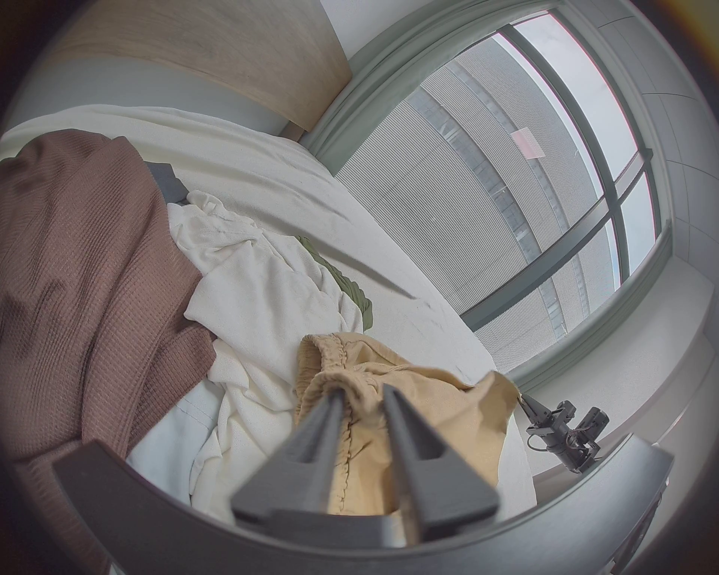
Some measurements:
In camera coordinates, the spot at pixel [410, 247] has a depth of 46.3 inches.
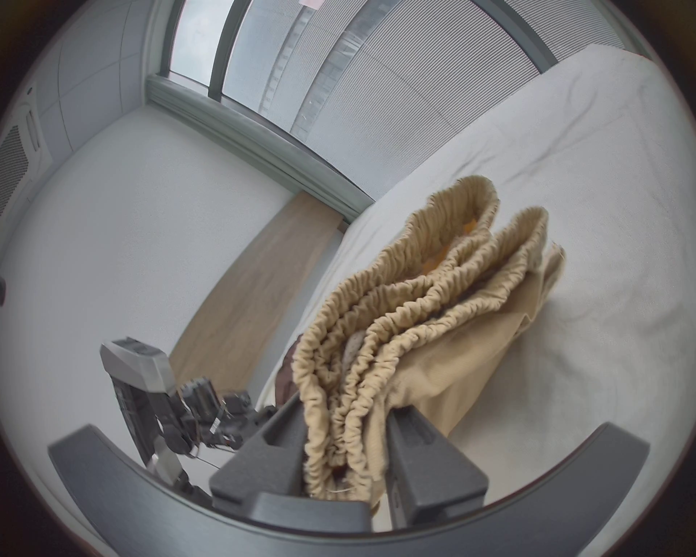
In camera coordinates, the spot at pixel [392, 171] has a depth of 43.4 inches.
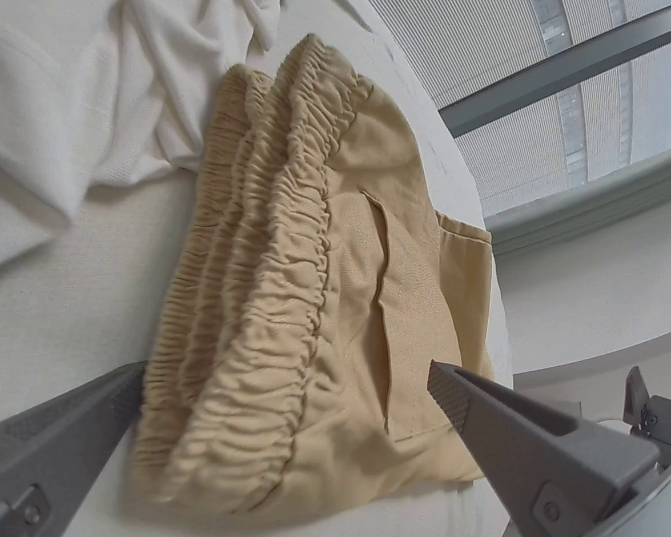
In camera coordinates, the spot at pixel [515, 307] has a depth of 71.9 inches.
